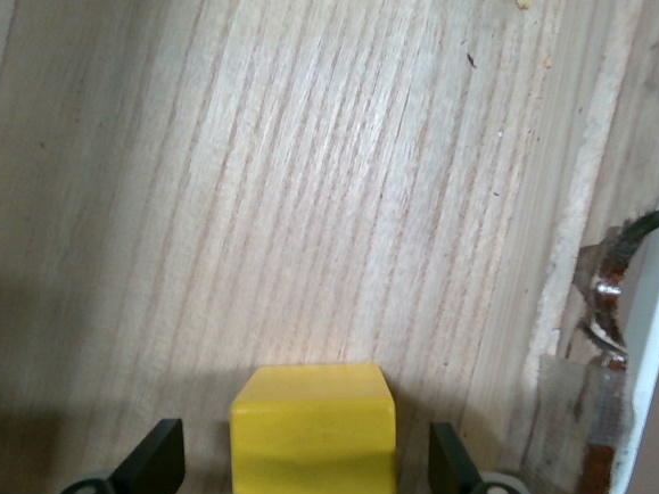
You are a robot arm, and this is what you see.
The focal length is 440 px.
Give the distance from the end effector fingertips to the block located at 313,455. Straight-line range from the fingertips to the block located at 313,455: 0.027 m.
